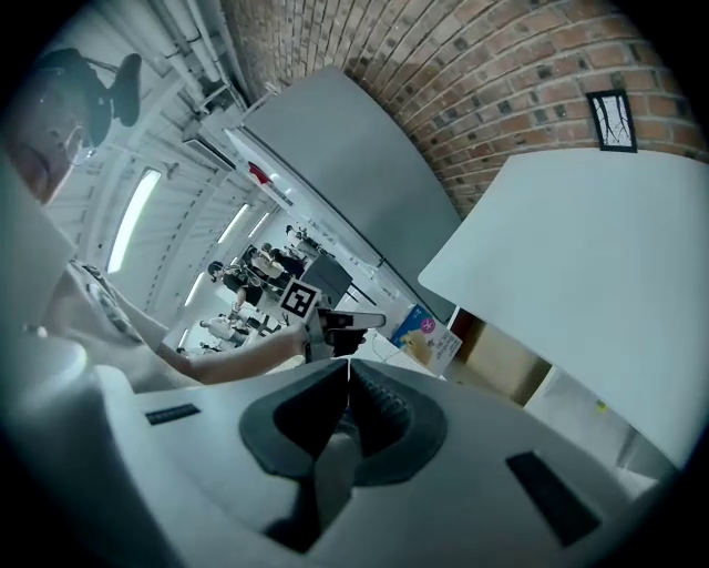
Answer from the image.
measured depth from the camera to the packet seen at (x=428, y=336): 28.9 cm
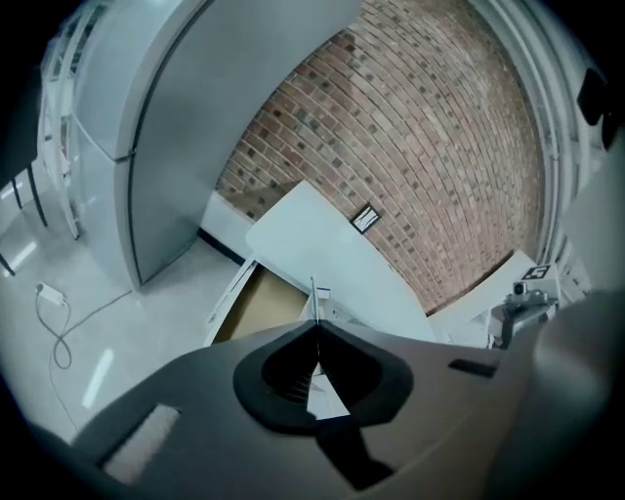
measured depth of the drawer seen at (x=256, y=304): 40.6 cm
